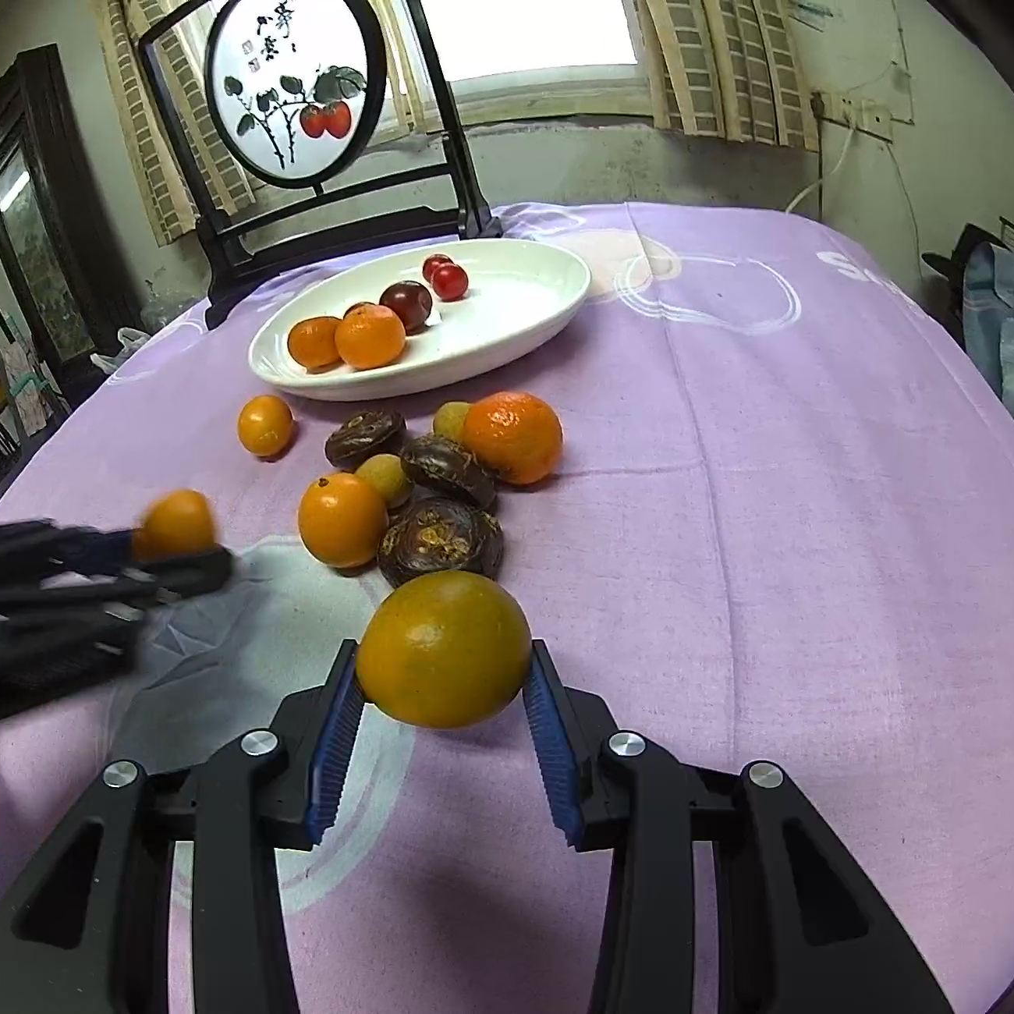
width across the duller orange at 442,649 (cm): 3.8
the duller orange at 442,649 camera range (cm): 9.8
